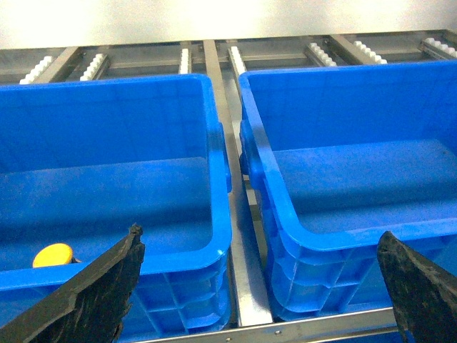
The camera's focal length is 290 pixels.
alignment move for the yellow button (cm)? Left: 20.2 centimeters and down: 15.1 centimeters.
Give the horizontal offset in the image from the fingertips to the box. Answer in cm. Left: 3.4 centimeters.
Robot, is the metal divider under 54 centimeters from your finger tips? Yep.
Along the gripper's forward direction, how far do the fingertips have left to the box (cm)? About 21.4 centimeters.
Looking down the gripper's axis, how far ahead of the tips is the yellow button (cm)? About 14.3 centimeters.
